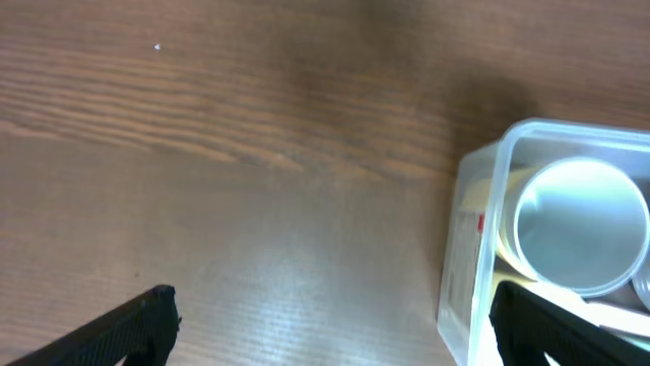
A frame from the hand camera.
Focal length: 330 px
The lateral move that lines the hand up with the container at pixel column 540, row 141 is 137 millimetres right.
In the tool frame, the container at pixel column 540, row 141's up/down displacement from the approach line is 4 millimetres up.
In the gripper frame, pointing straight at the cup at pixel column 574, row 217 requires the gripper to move down.
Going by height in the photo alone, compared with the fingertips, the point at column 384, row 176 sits higher.
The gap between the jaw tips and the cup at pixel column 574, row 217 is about 216 millimetres.
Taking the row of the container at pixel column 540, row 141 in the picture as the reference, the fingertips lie below it.
